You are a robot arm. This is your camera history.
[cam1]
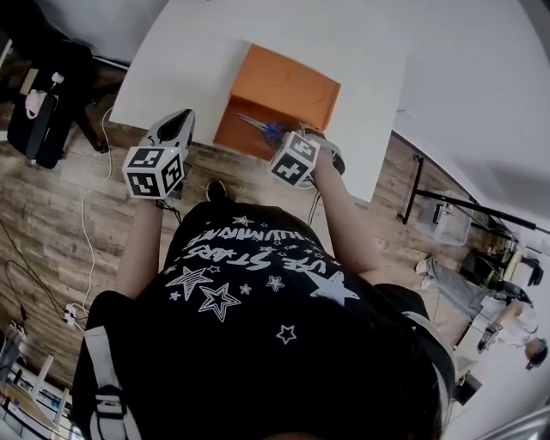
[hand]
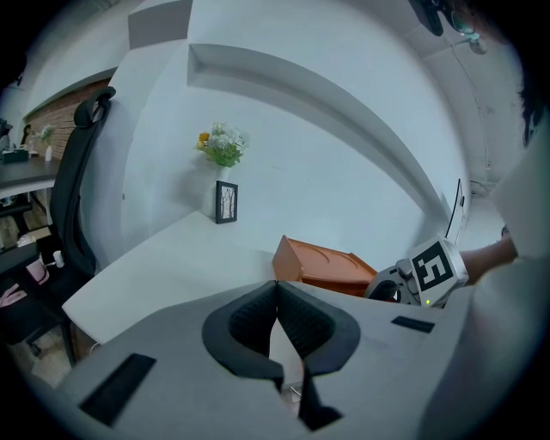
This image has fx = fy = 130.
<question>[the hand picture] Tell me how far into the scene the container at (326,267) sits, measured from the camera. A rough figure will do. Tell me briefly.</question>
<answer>Looks like 248 mm.</answer>
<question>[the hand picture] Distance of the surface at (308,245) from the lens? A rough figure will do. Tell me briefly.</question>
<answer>The camera is 337 mm from the surface at (308,245).</answer>
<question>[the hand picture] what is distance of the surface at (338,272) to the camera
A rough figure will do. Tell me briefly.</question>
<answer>Close to 246 mm.</answer>
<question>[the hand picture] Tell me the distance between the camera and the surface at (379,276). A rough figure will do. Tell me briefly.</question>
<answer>Roughly 206 mm.</answer>
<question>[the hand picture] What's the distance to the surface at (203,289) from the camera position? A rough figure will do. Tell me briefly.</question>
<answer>Its depth is about 184 mm.</answer>
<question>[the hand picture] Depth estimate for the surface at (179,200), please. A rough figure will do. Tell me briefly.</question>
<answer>That's 579 mm.</answer>
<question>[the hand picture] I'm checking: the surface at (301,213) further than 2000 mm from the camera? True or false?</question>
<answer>false</answer>
